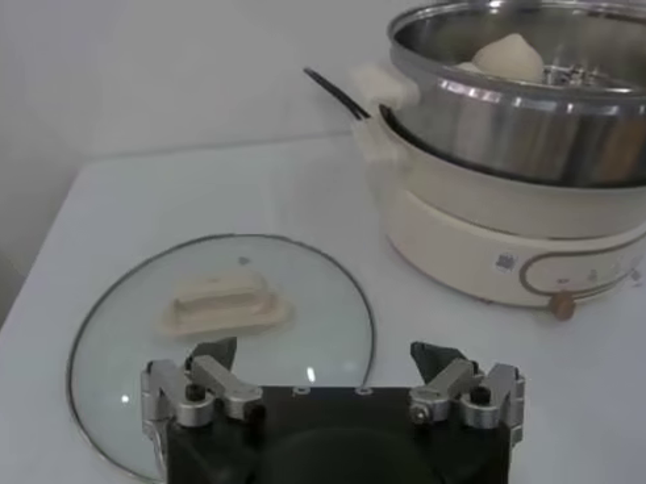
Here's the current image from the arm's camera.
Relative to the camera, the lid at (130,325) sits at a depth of 0.40 metres.
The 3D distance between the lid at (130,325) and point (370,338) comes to 0.22 metres.
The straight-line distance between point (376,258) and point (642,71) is 0.33 metres.
